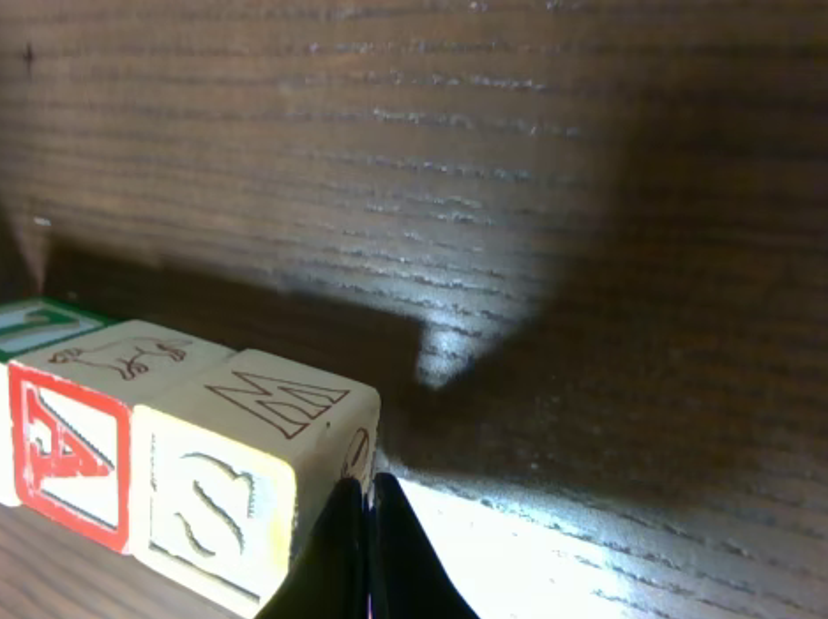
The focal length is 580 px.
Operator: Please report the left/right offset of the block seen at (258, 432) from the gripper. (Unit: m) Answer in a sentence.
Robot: Taken left-right from the claw, the block seen at (258, 432) is located 0.014m to the left.
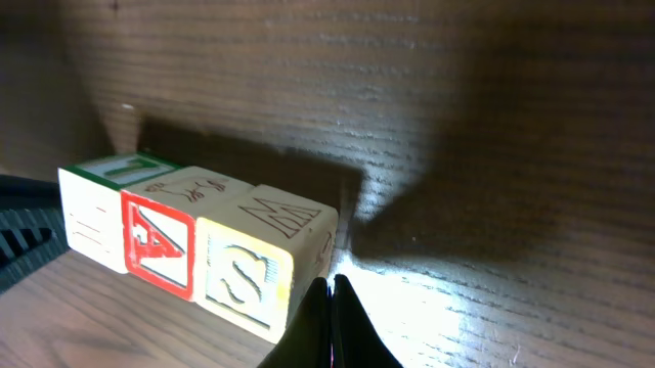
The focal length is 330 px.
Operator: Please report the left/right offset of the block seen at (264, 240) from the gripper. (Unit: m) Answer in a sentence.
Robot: Taken left-right from the claw, the block seen at (264, 240) is located 0.015m to the left.
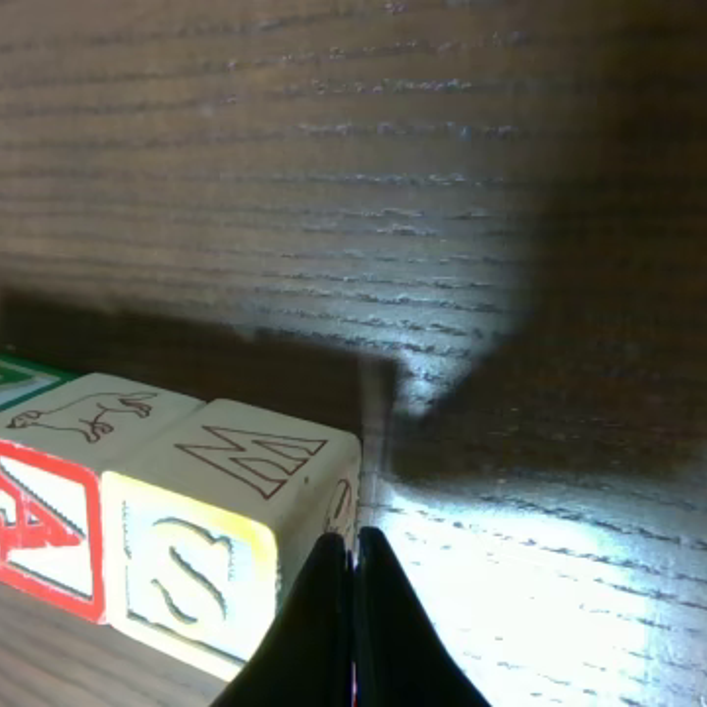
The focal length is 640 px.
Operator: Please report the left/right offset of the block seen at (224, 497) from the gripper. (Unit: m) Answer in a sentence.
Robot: Taken left-right from the claw, the block seen at (224, 497) is located 0.015m to the left.
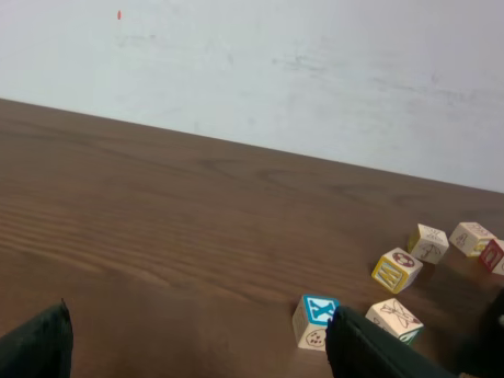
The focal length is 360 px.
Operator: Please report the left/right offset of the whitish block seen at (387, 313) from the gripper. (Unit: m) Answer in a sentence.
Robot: Taken left-right from the claw, the whitish block seen at (387, 313) is located 0.153m to the right.
